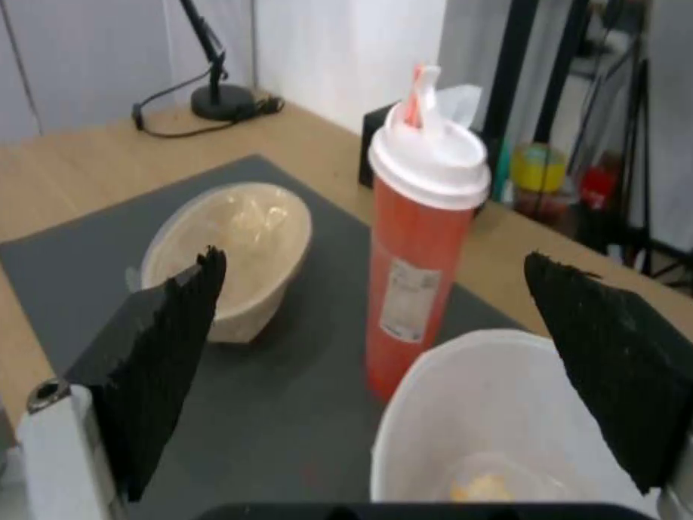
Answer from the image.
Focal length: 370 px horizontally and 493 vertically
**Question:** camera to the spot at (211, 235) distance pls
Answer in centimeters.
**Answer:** The camera is 45.0 centimeters from the spot at (211, 235).

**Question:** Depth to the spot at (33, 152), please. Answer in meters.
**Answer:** I'd estimate 0.652 meters.

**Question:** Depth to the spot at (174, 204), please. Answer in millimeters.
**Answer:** Depth: 595 millimeters.

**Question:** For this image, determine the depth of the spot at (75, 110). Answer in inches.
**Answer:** 42.0 inches, roughly.

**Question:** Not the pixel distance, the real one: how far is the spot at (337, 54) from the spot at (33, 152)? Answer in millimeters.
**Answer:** About 593 millimeters apart.

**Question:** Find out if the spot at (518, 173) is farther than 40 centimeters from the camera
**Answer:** Yep.

